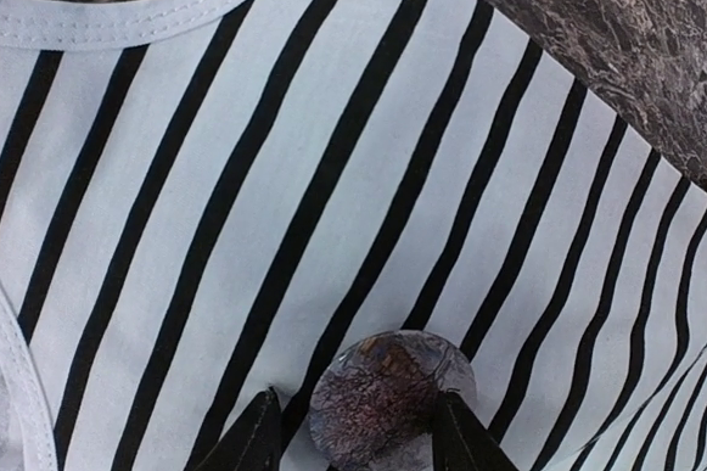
(1) When the round pinkish-grey brooch at <372, 404> is moved to the garment at <286, 158>, is the motion up or down in the image?
Solution: up
(2) what side of the gripper is the garment at <286, 158> on, horizontally speaking, in this image?
Solution: left
